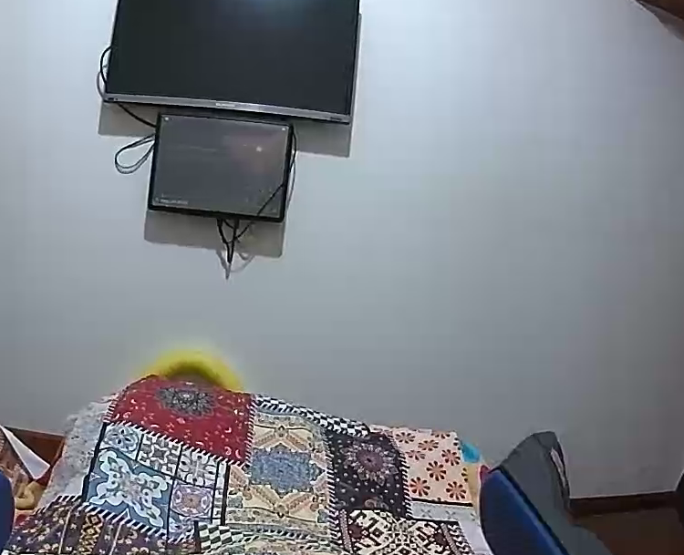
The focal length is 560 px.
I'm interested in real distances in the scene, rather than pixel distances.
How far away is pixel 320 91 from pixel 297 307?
65.3 cm

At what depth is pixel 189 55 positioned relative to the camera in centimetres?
150.7

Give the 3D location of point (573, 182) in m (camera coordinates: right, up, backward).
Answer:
(0.811, 0.331, -1.817)

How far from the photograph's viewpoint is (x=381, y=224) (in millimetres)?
1720

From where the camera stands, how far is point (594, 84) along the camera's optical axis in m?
1.80

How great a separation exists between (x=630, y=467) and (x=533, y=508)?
234.7cm

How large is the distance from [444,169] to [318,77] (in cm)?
48.4

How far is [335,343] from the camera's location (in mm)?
1737

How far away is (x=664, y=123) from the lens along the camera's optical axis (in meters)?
1.87

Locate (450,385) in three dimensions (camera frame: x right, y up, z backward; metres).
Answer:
(0.368, -0.353, -1.816)

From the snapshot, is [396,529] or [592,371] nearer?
[396,529]

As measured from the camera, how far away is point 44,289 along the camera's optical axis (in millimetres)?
1562

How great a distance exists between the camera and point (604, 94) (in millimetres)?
1814

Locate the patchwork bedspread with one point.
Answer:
(273,525)

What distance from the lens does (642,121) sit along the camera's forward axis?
1.85m

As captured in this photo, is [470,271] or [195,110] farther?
[470,271]

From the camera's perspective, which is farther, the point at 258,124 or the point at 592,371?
the point at 592,371

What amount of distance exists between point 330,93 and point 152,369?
100.0 cm
